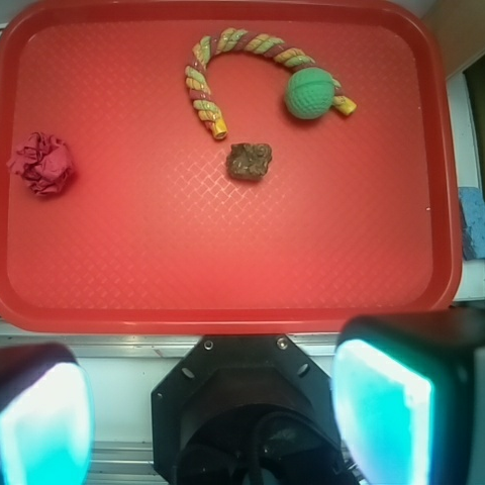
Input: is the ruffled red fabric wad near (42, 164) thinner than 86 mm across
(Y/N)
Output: Y
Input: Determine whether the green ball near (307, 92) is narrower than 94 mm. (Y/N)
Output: Y
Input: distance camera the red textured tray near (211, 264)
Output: ~291 mm
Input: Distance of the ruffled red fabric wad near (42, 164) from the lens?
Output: ~263 mm
